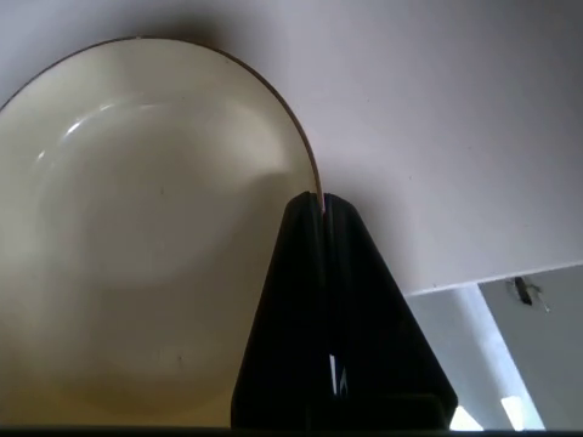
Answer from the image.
**Question:** Depth reading at the spot at column 157, row 289, in cm? Roughly is fine.
**Answer:** 18

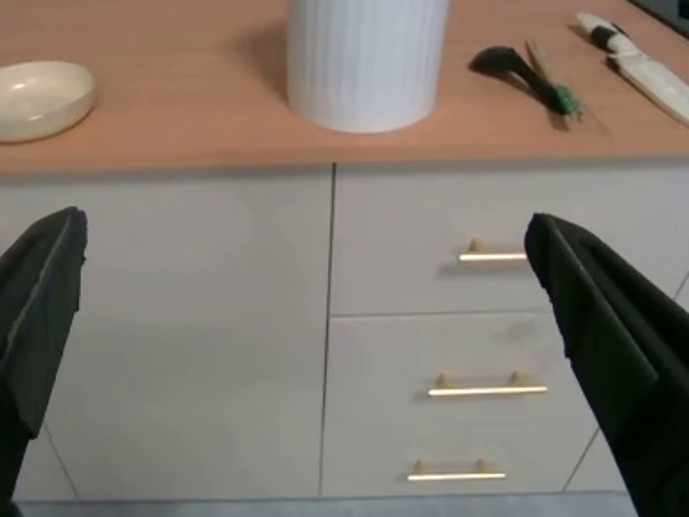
**Question:** Depth reading at the spot at column 97, row 171, in cm? Roughly is fine.
**Answer:** 48

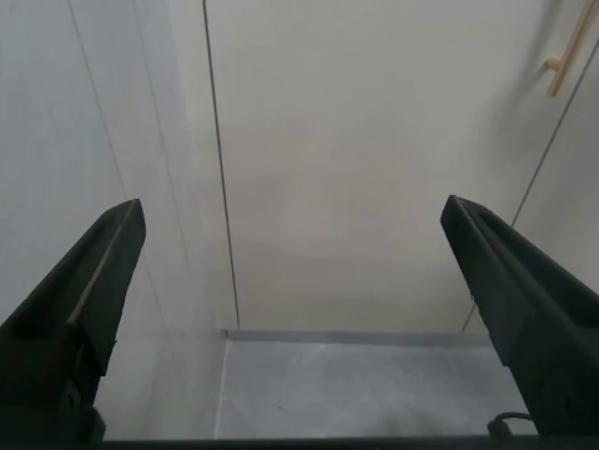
**Question:** Depth reading at the spot at column 258, row 411, in cm? Roughly is fine.
**Answer:** 70

